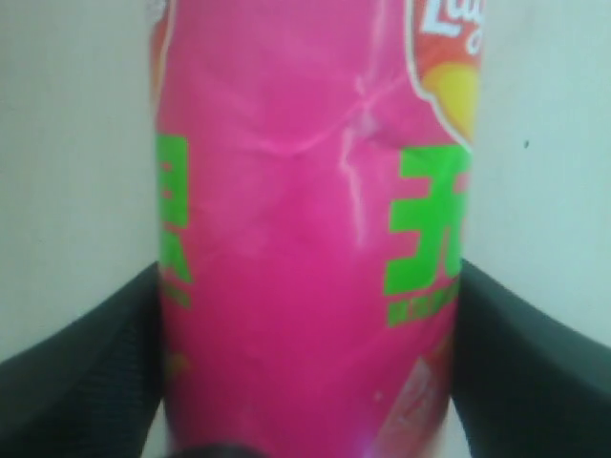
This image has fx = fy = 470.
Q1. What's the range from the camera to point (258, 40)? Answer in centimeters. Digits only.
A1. 7.3

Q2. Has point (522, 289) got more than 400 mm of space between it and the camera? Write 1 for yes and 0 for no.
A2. 0

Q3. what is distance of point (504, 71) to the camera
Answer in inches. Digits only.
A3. 5.4

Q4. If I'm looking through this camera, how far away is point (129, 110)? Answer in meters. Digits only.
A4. 0.148

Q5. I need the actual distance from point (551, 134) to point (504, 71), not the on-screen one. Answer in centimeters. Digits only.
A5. 2.3

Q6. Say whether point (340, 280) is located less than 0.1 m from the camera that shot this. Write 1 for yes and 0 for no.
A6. 1

